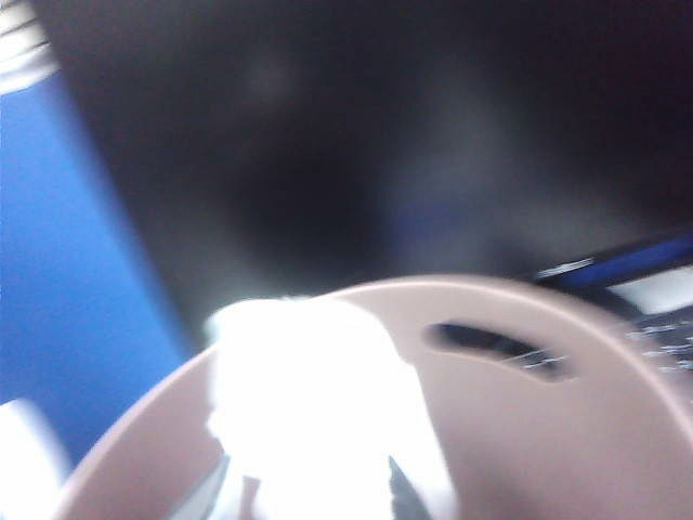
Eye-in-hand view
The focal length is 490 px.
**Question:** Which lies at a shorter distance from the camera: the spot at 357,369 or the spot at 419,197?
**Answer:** Between the spot at 357,369 and the spot at 419,197, the one closer to the camera is the spot at 357,369.

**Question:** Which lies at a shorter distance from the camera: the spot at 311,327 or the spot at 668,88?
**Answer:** Between the spot at 311,327 and the spot at 668,88, the one closer to the camera is the spot at 311,327.

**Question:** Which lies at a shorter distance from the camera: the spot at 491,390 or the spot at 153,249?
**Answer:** Between the spot at 491,390 and the spot at 153,249, the one closer to the camera is the spot at 491,390.

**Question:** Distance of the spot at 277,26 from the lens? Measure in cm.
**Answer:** From where the picture was taken, the spot at 277,26 is about 29.1 centimeters away.

